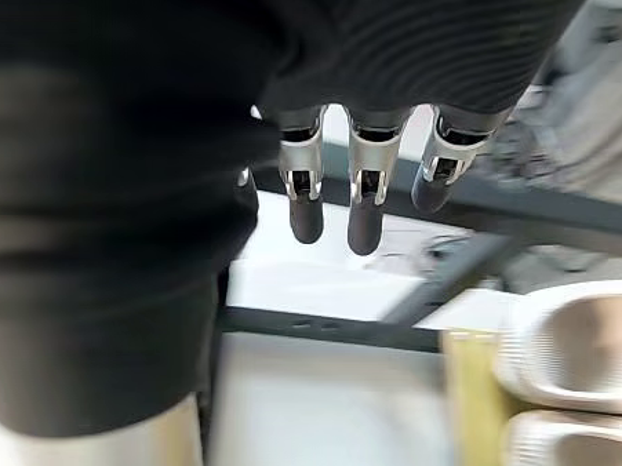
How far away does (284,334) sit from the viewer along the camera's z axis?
0.435 m

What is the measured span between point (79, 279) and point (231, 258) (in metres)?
0.020

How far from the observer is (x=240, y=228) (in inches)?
2.41

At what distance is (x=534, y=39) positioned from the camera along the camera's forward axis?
65 mm

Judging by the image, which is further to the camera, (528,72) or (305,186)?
(305,186)

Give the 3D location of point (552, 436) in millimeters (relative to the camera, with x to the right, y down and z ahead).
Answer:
(177, 149, 286)

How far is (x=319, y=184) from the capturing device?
0.154 meters

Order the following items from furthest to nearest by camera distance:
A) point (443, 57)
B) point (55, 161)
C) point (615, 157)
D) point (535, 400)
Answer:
point (615, 157), point (535, 400), point (443, 57), point (55, 161)

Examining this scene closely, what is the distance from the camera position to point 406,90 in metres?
0.074

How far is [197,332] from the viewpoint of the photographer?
63 mm

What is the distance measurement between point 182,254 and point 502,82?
0.062m

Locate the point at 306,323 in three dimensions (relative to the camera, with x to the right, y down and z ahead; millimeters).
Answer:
(-4, 96, 433)

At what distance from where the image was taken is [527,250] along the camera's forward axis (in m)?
0.240

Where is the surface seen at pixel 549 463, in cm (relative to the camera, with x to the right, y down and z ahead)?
(17.4, 16.9, 28.4)

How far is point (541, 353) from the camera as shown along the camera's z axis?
12.56 inches

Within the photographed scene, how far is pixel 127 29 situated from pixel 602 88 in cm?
112.4

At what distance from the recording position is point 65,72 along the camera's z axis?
4.0 centimetres

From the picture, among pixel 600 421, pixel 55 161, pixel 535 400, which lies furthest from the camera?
pixel 535 400

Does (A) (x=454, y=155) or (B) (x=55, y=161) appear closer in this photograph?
(B) (x=55, y=161)

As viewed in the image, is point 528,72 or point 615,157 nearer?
point 528,72

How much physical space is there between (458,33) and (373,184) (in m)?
0.091

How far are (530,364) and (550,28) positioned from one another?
322 mm

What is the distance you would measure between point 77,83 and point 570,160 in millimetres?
1125
